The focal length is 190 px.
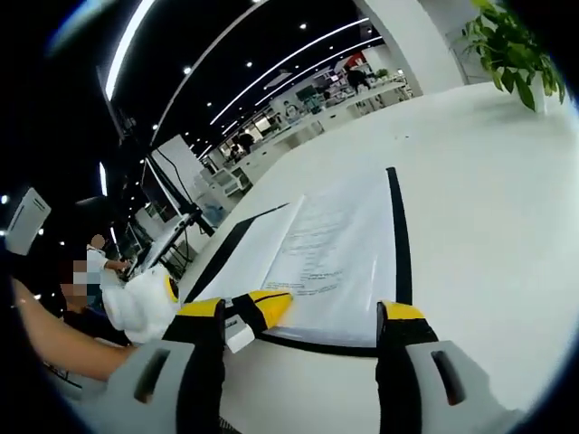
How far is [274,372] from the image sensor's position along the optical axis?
0.152 metres

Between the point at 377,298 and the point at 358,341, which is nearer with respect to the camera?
the point at 358,341

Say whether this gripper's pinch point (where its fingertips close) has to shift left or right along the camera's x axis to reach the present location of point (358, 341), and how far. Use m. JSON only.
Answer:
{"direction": "right", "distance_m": 0.046}

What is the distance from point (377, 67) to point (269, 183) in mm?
6482

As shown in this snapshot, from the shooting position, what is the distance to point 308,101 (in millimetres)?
4881

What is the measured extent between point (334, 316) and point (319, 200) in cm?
24.2

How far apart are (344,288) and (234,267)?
26.4 centimetres

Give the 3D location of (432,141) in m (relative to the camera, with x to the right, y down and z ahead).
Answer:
(0.292, -0.172, 0.309)

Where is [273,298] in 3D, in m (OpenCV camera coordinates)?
(-0.027, 0.089, 0.204)

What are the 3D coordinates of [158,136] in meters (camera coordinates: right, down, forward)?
(-3.374, -2.074, 3.395)

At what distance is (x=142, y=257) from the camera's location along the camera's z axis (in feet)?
2.081

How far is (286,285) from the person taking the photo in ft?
0.775

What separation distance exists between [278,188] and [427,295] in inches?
22.13

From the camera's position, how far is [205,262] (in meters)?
0.511

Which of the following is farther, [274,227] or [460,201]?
[274,227]

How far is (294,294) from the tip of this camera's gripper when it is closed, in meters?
0.094

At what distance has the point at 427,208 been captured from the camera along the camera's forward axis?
0.205m

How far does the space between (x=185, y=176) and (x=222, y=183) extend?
146.1cm

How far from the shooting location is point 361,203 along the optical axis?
280 mm

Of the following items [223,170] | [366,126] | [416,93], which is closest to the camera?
[366,126]

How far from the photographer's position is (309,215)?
1.118 feet

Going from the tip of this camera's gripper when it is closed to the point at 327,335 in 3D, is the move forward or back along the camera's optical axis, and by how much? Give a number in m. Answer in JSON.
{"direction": "forward", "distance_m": 0.023}

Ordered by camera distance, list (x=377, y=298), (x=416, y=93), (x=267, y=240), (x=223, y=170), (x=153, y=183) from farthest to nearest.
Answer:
(x=223, y=170) > (x=416, y=93) > (x=153, y=183) > (x=267, y=240) > (x=377, y=298)

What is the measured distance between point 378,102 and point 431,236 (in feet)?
15.783

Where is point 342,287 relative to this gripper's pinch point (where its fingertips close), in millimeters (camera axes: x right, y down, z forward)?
(42, 6, 58)

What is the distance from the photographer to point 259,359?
175 millimetres

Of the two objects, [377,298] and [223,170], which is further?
[223,170]
